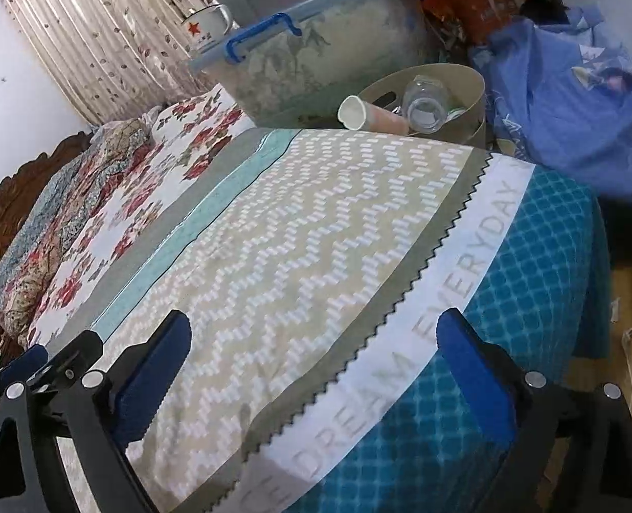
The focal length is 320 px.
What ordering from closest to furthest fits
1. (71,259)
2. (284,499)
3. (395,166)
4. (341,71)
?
(284,499) < (395,166) < (341,71) < (71,259)

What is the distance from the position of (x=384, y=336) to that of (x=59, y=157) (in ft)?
8.522

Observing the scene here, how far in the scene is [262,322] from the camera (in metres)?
0.251

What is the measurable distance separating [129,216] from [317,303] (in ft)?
2.958

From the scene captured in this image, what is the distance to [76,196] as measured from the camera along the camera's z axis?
1332 millimetres

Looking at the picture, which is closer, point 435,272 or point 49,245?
point 435,272

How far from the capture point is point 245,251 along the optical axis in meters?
0.327

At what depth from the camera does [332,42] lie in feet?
1.476

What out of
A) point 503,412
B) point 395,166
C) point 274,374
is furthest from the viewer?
point 395,166

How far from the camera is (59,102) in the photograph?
5.375 ft

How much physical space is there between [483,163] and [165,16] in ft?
5.087

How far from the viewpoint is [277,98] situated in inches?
23.35

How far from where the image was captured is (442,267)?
0.207m

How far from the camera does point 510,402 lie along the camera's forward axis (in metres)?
0.064

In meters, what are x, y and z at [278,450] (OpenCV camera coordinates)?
(-0.023, 0.125, 0.175)

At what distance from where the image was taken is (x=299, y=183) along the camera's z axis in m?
0.363

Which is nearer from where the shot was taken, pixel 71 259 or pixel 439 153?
pixel 439 153

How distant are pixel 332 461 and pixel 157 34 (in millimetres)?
1742

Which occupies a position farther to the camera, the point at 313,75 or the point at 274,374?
the point at 313,75

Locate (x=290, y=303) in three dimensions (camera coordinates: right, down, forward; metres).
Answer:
(-0.020, 0.038, 0.251)

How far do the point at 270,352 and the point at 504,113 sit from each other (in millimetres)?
589

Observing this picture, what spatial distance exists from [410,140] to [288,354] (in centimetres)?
23.7

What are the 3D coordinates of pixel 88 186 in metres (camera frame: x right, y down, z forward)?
(-1.186, -0.342, 1.307)
